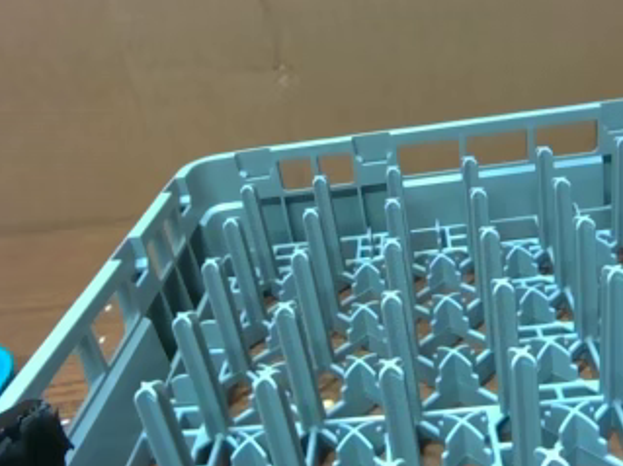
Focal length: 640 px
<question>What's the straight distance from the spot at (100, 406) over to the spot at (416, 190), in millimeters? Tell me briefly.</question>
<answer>From the spot at (100, 406) to the spot at (416, 190) it is 277 millimeters.</answer>
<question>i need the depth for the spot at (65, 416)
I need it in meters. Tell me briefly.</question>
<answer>Relative to the camera, the spot at (65, 416) sits at a depth of 0.418 meters.</answer>
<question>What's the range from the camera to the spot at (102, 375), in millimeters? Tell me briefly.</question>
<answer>The spot at (102, 375) is at a depth of 341 millimeters.</answer>
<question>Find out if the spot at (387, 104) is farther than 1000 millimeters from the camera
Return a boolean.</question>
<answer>false</answer>
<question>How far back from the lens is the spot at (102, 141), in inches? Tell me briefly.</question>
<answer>From where the picture was taken, the spot at (102, 141) is about 26.1 inches away.</answer>
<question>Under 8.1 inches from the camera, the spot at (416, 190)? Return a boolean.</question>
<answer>false</answer>
